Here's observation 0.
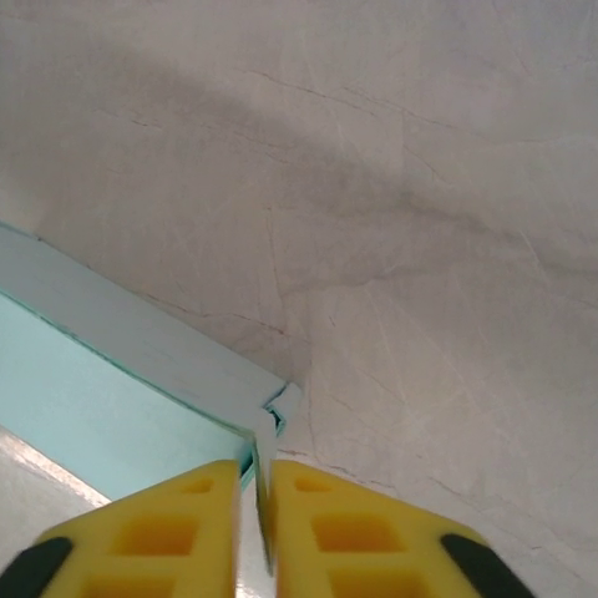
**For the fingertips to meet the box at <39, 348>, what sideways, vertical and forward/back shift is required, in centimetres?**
Go 5.1 centimeters left, 1.1 centimeters up and 3.1 centimeters forward.

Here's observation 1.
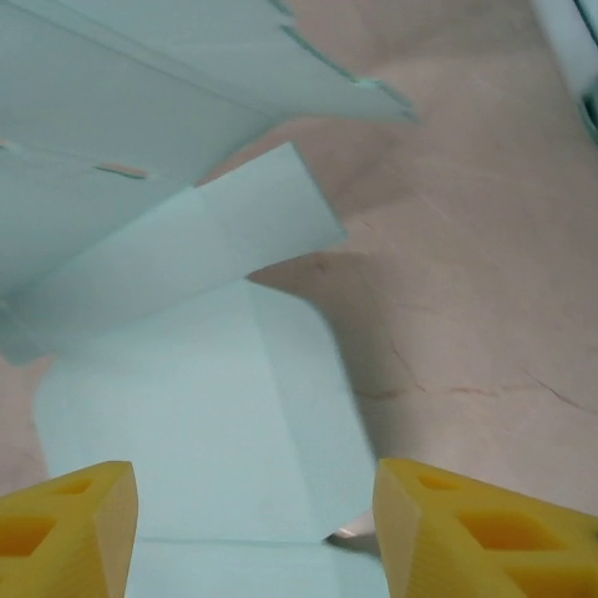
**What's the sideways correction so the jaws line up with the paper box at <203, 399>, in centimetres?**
That's 2.1 centimeters left.

